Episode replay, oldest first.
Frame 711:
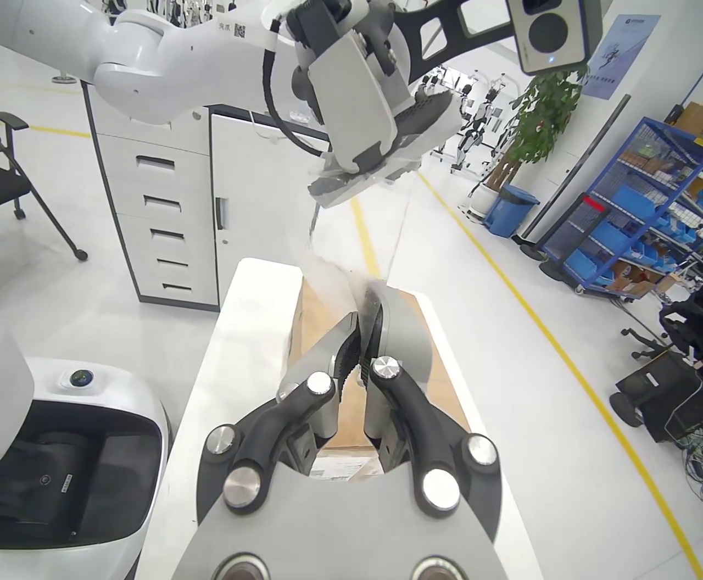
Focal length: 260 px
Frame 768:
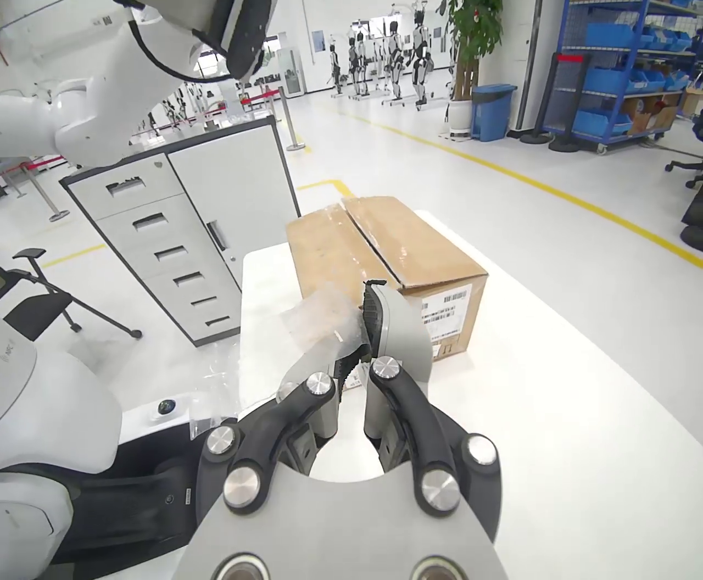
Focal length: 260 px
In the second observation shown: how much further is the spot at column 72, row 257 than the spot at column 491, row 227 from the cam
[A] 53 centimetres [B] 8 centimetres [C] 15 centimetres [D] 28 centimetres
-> [A] 53 centimetres
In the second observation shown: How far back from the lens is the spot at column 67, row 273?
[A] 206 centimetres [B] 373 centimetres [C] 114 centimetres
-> [A] 206 centimetres
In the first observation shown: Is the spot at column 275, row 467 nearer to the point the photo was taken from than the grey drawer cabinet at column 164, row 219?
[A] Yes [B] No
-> [A] Yes
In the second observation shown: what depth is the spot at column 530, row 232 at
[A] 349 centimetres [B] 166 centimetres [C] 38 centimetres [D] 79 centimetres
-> [B] 166 centimetres
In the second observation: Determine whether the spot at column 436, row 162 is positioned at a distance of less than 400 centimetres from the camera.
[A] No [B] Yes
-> [B] Yes
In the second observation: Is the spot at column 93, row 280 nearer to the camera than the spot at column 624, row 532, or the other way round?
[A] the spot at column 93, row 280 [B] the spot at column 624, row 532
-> [B] the spot at column 624, row 532
